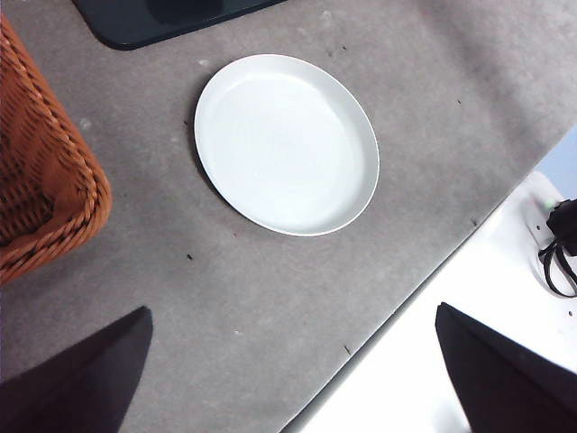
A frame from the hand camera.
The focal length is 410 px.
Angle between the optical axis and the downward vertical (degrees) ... 28 deg
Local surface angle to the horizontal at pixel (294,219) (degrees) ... 9 deg
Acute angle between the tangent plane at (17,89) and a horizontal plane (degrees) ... 66 deg
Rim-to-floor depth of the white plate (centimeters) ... 1.3 centimetres
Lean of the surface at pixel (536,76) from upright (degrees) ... 90 deg
